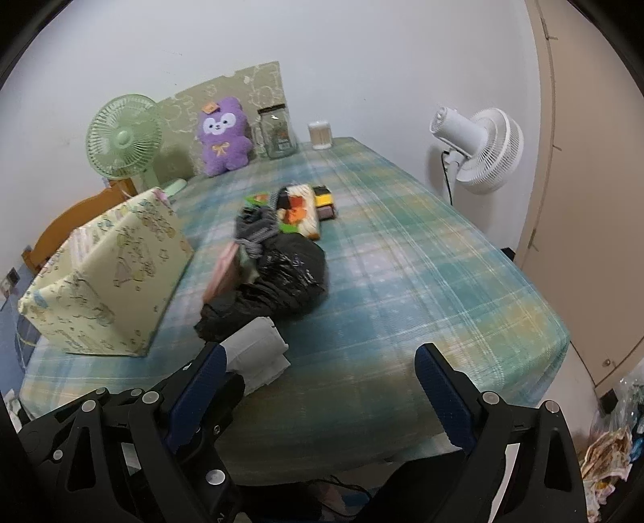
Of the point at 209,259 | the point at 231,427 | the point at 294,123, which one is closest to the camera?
the point at 231,427

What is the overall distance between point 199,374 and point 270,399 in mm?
68

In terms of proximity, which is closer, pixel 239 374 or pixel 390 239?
pixel 239 374

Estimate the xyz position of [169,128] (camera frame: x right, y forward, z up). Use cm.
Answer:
(-45.7, 55.0, 45.3)

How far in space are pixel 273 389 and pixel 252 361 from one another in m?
0.027

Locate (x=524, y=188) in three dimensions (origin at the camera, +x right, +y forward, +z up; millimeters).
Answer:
(989, 837, 429)

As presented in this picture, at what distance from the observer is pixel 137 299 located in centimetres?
17.3

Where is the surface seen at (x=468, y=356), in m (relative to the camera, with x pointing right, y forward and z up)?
(0.095, 0.133, -0.051)

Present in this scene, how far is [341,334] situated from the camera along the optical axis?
0.546 feet

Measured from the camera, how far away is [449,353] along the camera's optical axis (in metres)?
0.139

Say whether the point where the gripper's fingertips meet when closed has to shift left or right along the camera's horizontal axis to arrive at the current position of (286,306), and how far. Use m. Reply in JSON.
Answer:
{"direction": "left", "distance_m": 0.024}

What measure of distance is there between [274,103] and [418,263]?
2.130 ft

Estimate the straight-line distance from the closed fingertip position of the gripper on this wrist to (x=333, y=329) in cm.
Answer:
4.2

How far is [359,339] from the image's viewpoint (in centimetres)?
16.1

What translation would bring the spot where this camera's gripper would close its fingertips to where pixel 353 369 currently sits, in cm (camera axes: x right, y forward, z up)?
(2.0, 1.6, -2.1)

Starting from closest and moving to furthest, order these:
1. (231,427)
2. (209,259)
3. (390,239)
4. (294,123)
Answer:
(231,427) < (390,239) < (209,259) < (294,123)

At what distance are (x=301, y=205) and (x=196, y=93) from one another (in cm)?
62.7

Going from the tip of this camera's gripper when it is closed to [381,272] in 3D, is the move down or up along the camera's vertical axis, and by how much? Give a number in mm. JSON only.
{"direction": "up", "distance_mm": 41}

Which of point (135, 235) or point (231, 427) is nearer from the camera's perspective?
point (231, 427)

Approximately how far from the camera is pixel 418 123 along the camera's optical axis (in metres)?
0.653

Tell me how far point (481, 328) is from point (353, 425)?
0.108 meters

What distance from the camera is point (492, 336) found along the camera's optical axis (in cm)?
13.8

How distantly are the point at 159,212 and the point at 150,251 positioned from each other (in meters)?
0.048

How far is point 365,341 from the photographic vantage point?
15.9 centimetres

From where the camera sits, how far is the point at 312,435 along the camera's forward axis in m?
0.118

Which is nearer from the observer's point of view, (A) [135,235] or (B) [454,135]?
(A) [135,235]

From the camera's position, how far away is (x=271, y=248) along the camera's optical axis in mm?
191
